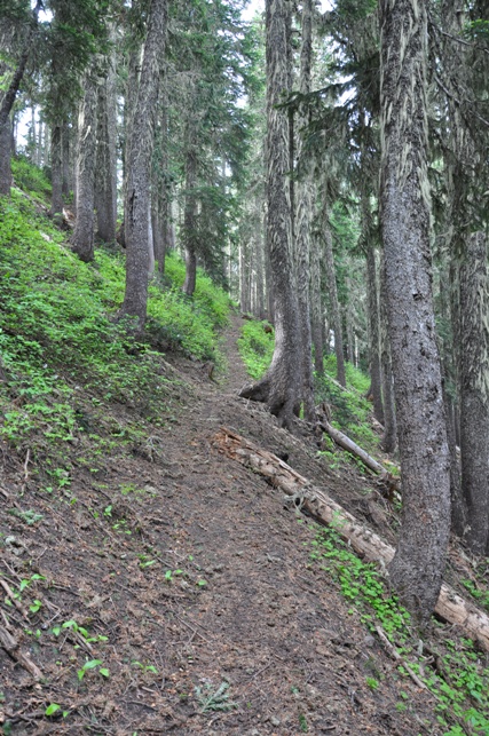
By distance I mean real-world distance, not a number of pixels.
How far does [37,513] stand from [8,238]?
879 cm

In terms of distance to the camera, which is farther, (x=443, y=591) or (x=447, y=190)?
(x=447, y=190)

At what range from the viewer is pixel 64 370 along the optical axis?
6.84 metres

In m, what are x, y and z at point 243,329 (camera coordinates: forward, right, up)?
(22.12, -0.05, 1.86)

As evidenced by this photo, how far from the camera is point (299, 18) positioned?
1310cm

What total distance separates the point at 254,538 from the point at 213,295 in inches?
824

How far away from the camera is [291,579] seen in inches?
183

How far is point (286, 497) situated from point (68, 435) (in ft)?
9.64

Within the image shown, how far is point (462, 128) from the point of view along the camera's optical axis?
7.61 meters

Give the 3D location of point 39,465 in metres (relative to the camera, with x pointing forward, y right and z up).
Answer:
(4.46, -1.97, -0.94)

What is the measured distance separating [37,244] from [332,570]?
10.3 metres

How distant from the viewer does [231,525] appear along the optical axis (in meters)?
5.30

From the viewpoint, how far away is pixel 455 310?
8641mm

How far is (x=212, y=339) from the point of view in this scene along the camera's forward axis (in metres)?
16.3

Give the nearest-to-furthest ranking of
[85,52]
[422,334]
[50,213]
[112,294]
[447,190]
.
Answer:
[422,334] < [447,190] < [85,52] < [112,294] < [50,213]

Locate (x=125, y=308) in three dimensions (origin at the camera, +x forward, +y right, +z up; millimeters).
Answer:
(9531, -2445, 1222)

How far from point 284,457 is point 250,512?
1.82 meters

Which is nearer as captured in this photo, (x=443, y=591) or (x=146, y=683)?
(x=146, y=683)

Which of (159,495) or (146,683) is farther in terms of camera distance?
(159,495)

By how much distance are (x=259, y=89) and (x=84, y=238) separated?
1142cm

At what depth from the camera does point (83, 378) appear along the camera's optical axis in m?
6.98

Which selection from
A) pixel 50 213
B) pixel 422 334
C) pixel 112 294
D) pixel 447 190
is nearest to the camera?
pixel 422 334

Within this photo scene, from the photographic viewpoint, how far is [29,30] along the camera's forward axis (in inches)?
337
